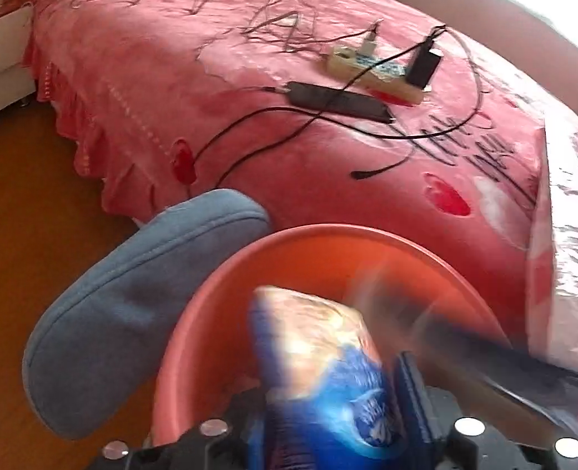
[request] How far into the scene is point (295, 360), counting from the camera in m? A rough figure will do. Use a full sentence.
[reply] Measured from the camera, point (295, 360) is 0.09 metres away.
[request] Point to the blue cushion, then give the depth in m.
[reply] (124, 303), 0.20 metres
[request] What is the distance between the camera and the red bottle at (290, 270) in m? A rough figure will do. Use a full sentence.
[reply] This image doesn't seem to have a red bottle in it.
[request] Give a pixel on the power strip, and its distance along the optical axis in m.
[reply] (374, 73), 0.48 metres
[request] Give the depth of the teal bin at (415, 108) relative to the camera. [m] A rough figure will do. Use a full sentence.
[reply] This image doesn't seem to have a teal bin in it.
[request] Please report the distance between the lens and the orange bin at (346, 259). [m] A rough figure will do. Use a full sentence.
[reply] The distance from the camera to the orange bin at (346, 259) is 0.22 metres.
